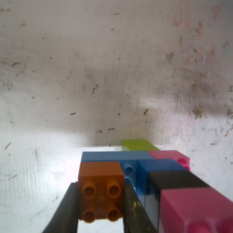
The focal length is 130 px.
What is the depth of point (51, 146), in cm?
16.0
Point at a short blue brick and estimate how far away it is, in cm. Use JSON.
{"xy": [157, 165], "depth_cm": 11.1}
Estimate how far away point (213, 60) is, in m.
0.166
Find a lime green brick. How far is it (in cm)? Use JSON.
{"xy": [136, 144], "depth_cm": 15.7}
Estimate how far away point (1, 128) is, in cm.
15.2
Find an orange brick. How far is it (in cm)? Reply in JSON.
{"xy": [101, 193], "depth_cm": 8.6}
